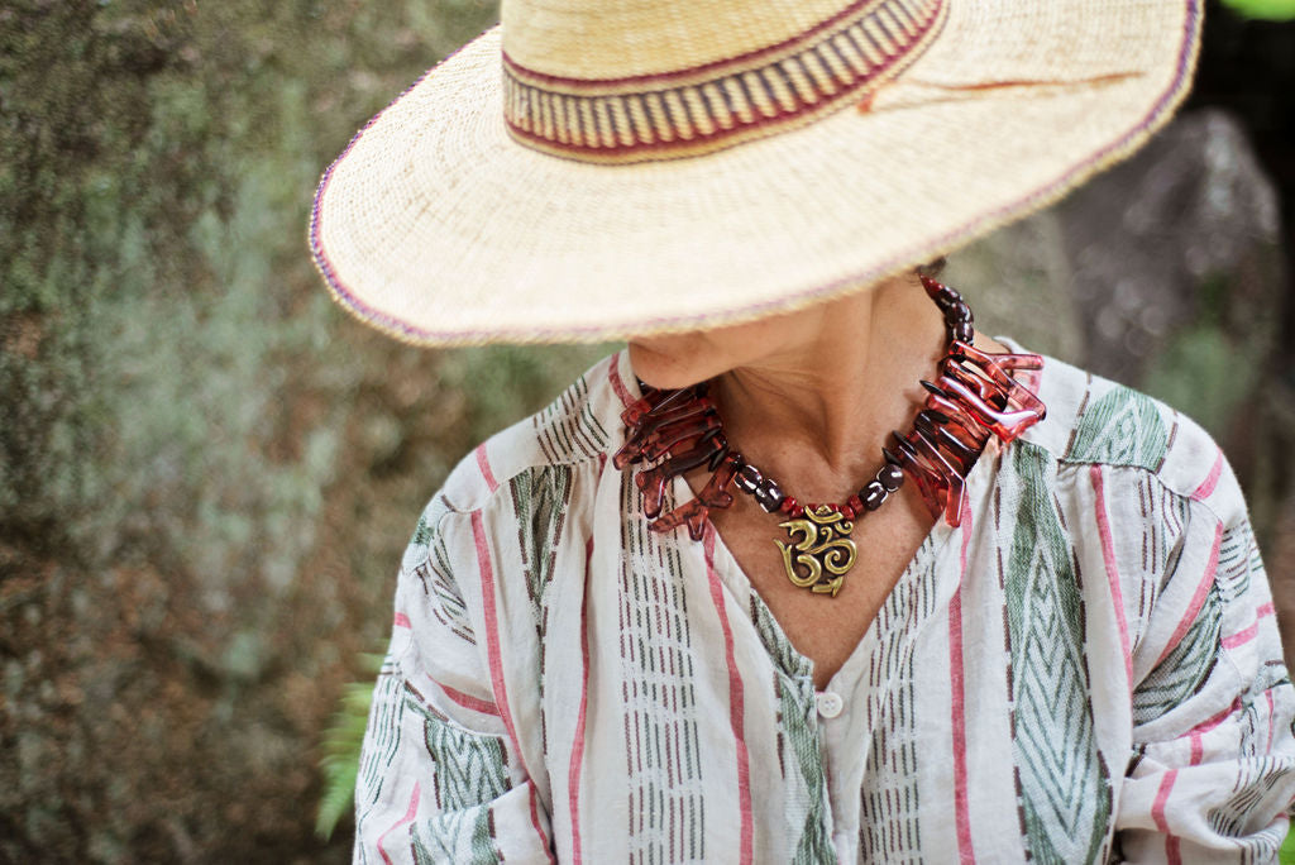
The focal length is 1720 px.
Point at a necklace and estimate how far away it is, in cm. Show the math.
Location: (826, 529)
Edges: (644, 497), (1043, 409)
Apparent span = sqrt((1043 - 644)**2 + (497 - 409)**2) = 409 px
Physical span ~ 19.9 cm
Depth = focal length * physical span / apparent span = 1720 * 19.9 / 409 = 83.7 cm
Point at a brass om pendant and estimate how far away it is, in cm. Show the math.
Location: (818, 550)
Edges: (817, 592), (820, 505)
Apparent span = sqrt((820 - 817)**2 + (592 - 505)**2) = 87 px
Physical span ~ 4.2 cm
Depth = focal length * physical span / apparent span = 1720 * 4.2 / 87 = 83.0 cm
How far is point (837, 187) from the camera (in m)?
0.687
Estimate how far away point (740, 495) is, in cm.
85.4
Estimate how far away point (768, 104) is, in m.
0.693
